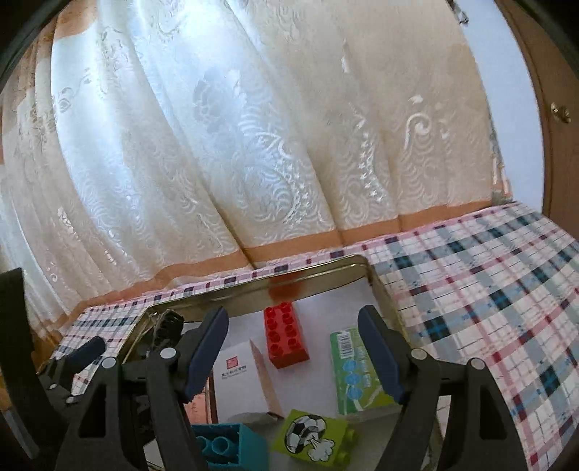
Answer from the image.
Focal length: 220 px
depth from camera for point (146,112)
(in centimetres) 21.9 centimetres
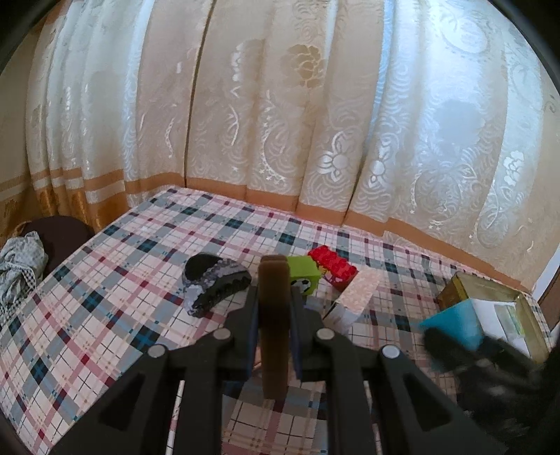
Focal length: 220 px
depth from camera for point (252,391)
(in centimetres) 13.5 centimetres
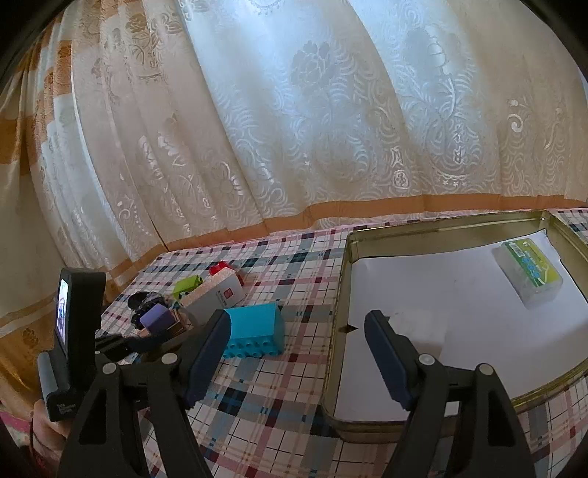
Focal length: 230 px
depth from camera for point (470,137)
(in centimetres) 22.2 centimetres
